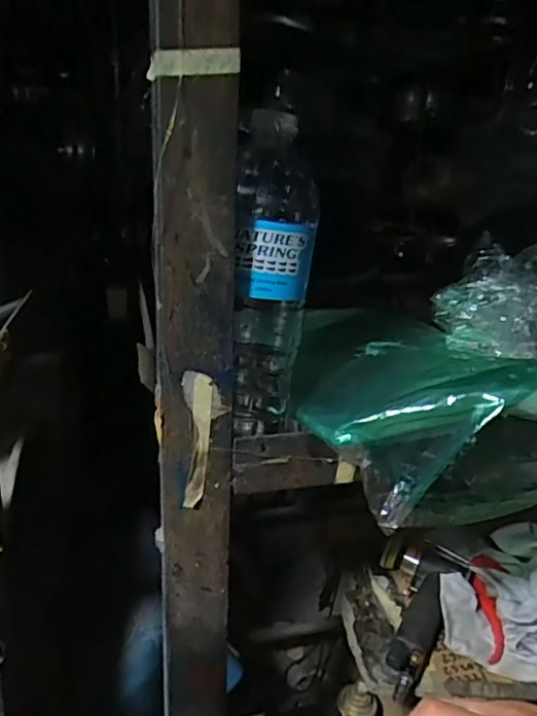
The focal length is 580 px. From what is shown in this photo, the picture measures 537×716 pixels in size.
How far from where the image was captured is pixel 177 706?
45.7 cm

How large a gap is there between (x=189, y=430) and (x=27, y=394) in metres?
0.56

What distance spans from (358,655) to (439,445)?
375 millimetres

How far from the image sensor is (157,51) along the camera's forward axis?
312 millimetres

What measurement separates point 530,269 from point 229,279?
286 mm

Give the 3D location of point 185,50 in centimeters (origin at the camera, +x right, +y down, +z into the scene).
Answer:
(-4.5, -16.8, 31.5)

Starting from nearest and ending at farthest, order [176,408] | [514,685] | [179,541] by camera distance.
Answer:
1. [176,408]
2. [179,541]
3. [514,685]

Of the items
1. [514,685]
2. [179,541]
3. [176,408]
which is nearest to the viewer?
[176,408]

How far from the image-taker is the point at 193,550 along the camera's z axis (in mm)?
416

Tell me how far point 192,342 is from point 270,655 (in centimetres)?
85.9

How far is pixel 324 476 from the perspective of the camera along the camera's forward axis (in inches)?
16.78

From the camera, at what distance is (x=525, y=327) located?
56.1 cm

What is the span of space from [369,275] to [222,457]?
81.0 cm

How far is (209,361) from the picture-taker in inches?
14.67

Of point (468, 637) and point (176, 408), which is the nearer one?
point (176, 408)

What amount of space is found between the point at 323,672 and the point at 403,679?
1.639ft

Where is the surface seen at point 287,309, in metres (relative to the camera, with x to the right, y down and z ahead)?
(0.013, -0.033, 0.394)

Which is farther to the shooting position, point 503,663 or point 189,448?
point 503,663

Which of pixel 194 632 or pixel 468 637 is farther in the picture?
pixel 468 637

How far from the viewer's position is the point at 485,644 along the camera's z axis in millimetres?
634

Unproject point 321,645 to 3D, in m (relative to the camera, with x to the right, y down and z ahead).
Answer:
(0.099, 0.538, 1.077)

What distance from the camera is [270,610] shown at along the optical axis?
116.3cm

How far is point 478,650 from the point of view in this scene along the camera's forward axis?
0.63 m
